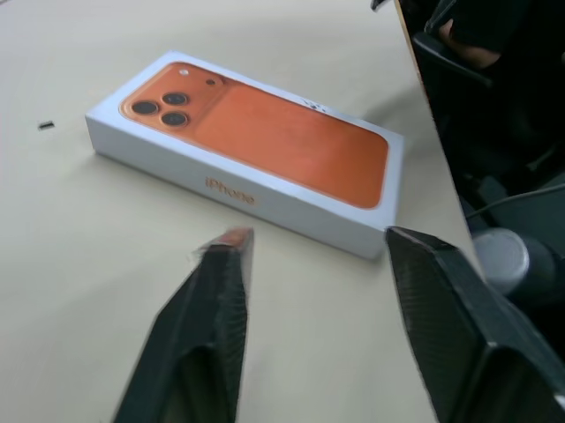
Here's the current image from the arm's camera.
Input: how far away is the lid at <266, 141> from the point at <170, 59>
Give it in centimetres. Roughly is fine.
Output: 10
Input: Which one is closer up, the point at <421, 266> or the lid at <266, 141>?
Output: point at <421, 266>
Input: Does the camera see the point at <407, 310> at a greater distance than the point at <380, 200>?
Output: No.
